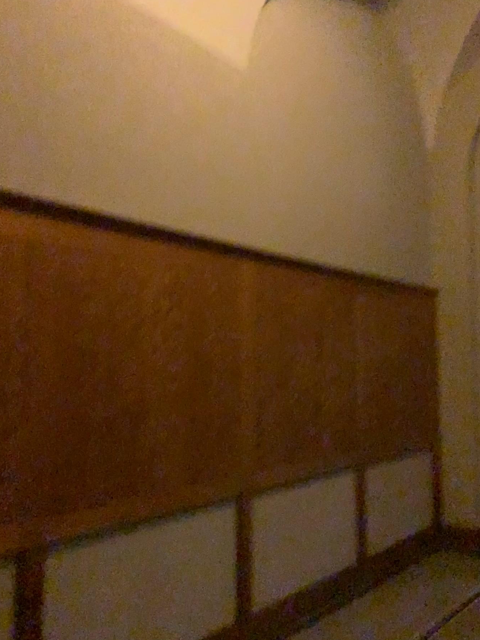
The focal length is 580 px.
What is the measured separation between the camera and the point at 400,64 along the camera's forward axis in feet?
16.1

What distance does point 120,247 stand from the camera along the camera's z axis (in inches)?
102

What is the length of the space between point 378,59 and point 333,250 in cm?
182

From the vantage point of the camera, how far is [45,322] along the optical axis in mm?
2296

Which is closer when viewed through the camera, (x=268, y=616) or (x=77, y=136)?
(x=77, y=136)

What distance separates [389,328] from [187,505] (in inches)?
89.8

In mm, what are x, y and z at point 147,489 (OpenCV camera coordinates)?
(-428, 781, 2669)

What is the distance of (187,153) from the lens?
296 cm

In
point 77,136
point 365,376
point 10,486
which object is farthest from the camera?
point 365,376

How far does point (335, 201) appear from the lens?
4.00m

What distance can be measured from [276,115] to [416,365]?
2.41m

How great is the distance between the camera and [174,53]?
2901 millimetres

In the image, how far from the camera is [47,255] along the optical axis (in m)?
2.31

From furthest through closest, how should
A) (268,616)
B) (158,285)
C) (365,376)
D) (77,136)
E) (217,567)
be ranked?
(365,376), (268,616), (217,567), (158,285), (77,136)

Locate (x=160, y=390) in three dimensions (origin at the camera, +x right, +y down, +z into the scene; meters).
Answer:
(-0.38, 0.33, 2.74)

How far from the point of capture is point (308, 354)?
364 centimetres

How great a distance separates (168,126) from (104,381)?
1.32 metres

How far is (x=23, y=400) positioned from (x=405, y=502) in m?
3.43

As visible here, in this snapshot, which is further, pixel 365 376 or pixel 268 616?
pixel 365 376

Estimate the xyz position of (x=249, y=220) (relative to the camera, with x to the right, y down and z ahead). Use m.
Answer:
(0.06, -0.58, 3.31)

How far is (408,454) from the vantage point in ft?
15.3

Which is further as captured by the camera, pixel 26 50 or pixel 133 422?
pixel 133 422

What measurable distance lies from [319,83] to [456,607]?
351 centimetres
